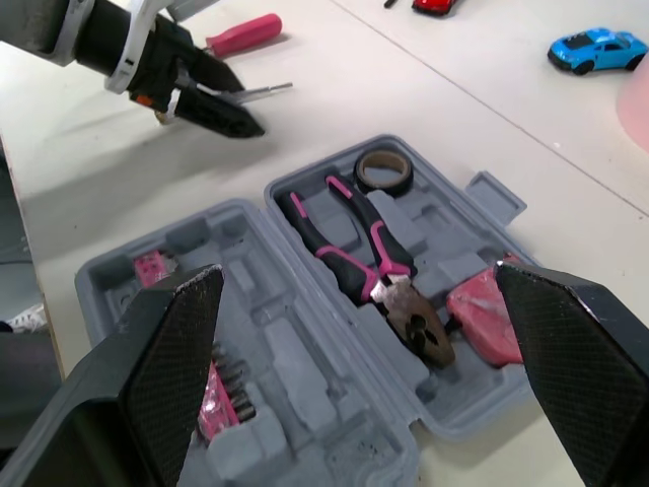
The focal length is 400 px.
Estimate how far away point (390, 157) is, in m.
0.309
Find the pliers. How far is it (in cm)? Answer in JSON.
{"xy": [413, 319], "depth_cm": 23.0}
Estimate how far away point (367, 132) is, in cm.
34.6
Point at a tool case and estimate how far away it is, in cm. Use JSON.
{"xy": [337, 390], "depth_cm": 20.6}
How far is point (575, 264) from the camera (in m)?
0.263
